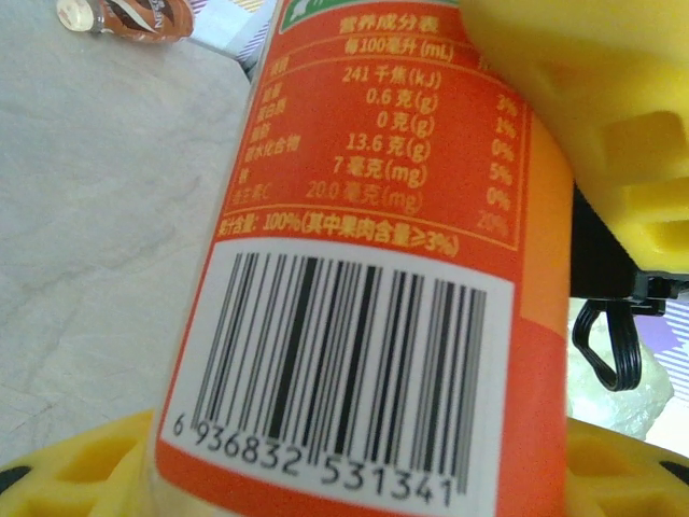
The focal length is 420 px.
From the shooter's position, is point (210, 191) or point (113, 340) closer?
point (113, 340)

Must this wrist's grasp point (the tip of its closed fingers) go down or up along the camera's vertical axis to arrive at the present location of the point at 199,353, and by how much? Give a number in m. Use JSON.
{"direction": "up", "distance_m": 0.024}

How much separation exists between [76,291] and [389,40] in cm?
32.9

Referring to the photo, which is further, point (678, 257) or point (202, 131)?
point (202, 131)

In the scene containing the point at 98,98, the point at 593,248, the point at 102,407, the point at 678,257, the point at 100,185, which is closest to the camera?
the point at 678,257

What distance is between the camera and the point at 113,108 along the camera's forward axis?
1.428ft

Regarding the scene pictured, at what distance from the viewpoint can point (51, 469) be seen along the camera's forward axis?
0.061 metres

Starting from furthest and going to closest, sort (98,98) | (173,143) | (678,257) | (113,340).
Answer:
(173,143) > (98,98) > (113,340) > (678,257)

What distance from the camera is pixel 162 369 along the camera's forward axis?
0.335 m

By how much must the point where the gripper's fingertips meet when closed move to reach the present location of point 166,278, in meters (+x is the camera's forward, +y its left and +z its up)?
(0.290, 0.157, 0.018)

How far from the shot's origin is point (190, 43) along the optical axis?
62.7 cm

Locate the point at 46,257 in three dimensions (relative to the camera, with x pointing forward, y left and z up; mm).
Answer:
(307, 214, 1)

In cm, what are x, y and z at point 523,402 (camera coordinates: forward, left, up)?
(4.6, -2.0, -1.6)

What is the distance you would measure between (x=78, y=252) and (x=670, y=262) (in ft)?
1.196

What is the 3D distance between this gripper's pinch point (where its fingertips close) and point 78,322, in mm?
281

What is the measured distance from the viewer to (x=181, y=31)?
0.537m

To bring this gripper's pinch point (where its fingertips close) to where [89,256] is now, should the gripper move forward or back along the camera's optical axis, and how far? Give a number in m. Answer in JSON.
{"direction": "forward", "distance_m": 0.241}

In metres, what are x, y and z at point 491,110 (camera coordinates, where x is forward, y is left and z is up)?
(0.055, -0.020, 0.019)

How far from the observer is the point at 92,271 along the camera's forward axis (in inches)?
12.94

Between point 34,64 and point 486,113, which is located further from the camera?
point 34,64

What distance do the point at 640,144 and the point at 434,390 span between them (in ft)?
0.131

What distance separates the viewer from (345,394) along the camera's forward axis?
0.144 ft

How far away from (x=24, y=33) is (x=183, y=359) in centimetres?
49.0

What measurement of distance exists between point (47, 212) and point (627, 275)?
0.371m

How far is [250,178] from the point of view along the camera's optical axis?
56 millimetres

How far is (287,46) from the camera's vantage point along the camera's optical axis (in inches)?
2.47
